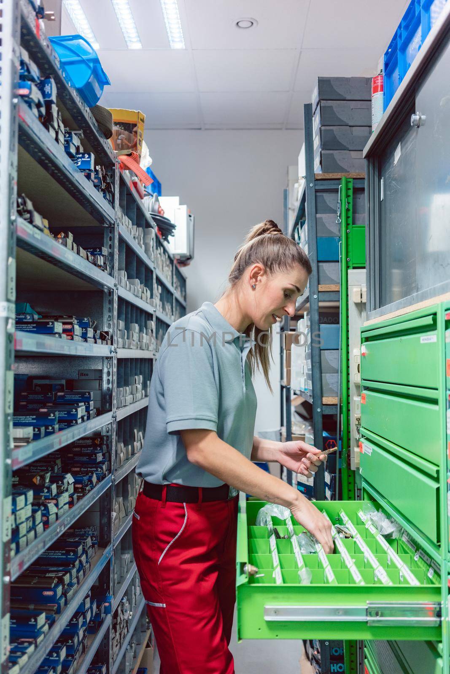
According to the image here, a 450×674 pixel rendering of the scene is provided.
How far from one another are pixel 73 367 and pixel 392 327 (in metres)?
1.22

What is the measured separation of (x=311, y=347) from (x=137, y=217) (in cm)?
122

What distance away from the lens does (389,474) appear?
1.47 meters

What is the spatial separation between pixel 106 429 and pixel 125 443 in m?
0.64

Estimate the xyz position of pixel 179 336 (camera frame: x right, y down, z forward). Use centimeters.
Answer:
(-13, 0, 149)

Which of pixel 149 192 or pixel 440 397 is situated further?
pixel 149 192

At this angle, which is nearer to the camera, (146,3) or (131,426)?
(131,426)

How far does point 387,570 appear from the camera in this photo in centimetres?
127

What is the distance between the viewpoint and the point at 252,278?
1656 millimetres

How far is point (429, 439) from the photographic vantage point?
1.17 metres

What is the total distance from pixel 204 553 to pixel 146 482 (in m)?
0.28

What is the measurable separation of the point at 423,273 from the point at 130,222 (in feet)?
5.11

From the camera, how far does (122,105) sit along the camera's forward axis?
5.13 m

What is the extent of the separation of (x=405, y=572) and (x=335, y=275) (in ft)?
6.09

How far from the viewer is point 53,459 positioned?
1815 millimetres

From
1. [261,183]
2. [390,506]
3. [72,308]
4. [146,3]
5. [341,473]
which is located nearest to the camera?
[390,506]

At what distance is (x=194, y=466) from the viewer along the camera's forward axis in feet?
5.10

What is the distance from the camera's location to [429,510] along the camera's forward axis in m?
1.16

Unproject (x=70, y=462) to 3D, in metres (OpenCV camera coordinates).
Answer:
(-0.57, 0.46, 1.91)

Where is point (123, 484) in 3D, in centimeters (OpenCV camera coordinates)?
(-51, 74, 263)

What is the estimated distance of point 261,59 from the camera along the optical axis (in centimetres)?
429

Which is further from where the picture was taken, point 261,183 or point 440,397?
point 261,183

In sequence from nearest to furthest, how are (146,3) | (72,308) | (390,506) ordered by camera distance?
1. (390,506)
2. (72,308)
3. (146,3)
